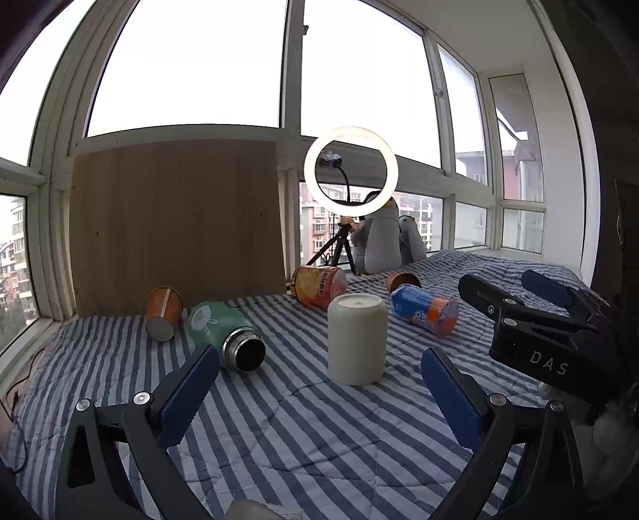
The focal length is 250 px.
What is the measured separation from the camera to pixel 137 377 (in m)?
0.241

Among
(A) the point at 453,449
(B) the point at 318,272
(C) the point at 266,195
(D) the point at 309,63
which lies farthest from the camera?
(D) the point at 309,63

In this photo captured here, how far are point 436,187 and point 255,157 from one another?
2.858 feet

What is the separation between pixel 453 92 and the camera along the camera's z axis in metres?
1.098

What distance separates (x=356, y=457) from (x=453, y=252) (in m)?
0.941

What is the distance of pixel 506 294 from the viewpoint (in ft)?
0.392

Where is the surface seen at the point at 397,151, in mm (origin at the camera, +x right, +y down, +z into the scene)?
(342, -529, 953)

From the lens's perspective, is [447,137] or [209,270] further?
[447,137]

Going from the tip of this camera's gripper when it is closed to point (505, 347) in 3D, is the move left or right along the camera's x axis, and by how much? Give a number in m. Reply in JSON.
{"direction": "right", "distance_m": 0.092}

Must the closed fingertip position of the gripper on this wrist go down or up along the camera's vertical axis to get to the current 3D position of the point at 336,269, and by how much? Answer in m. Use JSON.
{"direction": "up", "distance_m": 0.041}

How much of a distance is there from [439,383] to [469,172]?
1.680m

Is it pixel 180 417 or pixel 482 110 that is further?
pixel 482 110

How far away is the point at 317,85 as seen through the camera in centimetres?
68.3

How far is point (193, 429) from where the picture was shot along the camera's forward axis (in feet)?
0.601

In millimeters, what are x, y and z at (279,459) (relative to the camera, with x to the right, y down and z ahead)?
(-34, 158, 164)

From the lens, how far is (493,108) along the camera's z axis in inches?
49.70

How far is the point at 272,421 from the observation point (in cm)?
21.1

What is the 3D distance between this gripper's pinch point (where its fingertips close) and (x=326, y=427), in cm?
13.7

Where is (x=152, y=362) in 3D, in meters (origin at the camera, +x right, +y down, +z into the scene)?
(-0.244, 0.132, 0.282)

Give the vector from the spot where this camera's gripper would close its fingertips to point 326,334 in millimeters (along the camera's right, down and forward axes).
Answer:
(11, 67, 267)

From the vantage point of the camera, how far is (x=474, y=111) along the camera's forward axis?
1271 mm

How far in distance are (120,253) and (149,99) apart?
430 mm

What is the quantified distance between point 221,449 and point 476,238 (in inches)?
72.85

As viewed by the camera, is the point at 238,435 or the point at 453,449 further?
the point at 238,435

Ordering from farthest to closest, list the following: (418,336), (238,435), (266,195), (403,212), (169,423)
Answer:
(403,212) > (266,195) > (418,336) > (238,435) > (169,423)

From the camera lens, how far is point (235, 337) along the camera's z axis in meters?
0.276

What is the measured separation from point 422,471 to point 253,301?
46.7cm
